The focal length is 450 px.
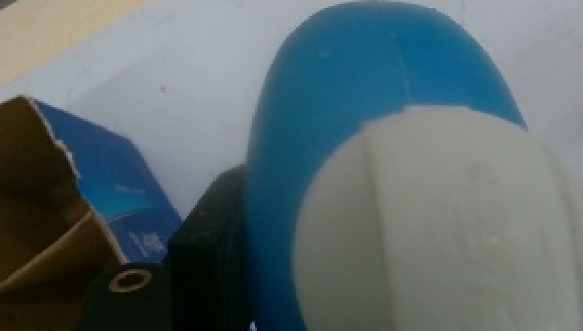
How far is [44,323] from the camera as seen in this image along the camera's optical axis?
351 millimetres

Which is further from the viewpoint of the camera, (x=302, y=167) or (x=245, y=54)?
(x=245, y=54)

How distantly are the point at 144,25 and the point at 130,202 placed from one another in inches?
8.53

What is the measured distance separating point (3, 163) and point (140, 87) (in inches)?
5.89

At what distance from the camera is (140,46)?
49.0 centimetres

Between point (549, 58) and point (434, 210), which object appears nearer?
point (434, 210)

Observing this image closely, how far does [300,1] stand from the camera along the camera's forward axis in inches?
18.86

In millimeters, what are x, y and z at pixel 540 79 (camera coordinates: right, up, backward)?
(265, 92, -447)

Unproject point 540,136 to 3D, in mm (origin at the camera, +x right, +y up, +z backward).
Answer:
(262, 30, -442)

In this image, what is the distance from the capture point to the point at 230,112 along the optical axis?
47.4 centimetres

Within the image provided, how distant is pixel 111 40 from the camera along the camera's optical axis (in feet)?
1.619

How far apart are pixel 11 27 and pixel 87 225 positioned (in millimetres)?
331

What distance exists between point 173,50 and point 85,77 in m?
0.096

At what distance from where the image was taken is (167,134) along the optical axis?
0.478m

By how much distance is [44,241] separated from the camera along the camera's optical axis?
0.420 meters

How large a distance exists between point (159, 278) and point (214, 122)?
411mm

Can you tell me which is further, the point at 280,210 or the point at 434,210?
the point at 280,210

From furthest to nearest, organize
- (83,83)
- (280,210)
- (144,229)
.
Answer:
(83,83)
(144,229)
(280,210)

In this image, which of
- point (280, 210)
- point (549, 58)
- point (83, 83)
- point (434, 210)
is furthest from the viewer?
point (83, 83)

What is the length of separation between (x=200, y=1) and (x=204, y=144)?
155 millimetres

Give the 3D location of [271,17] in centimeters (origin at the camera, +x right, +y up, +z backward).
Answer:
(-2.0, 15.8, -48.0)

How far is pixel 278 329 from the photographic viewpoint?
0.077 meters

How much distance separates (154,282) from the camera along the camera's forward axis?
0.234 ft
